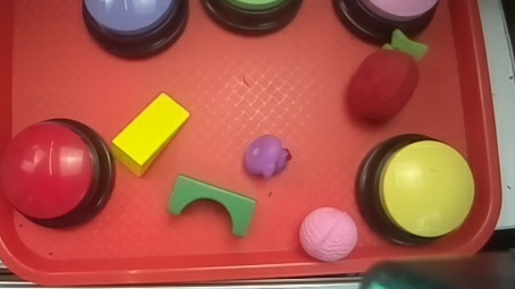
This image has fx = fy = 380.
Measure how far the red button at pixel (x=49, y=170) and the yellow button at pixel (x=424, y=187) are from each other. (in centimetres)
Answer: Around 26.9 centimetres.
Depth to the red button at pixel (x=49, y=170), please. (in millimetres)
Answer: The red button at pixel (x=49, y=170) sits about 267 millimetres away.
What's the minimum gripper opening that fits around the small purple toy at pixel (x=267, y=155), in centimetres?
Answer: Roughly 3.2 centimetres.
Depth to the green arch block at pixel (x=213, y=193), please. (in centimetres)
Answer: The depth is 27.1 centimetres.
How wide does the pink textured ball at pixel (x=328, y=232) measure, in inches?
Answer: Roughly 1.7 inches.
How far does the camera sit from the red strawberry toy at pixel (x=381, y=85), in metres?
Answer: About 0.263 metres.
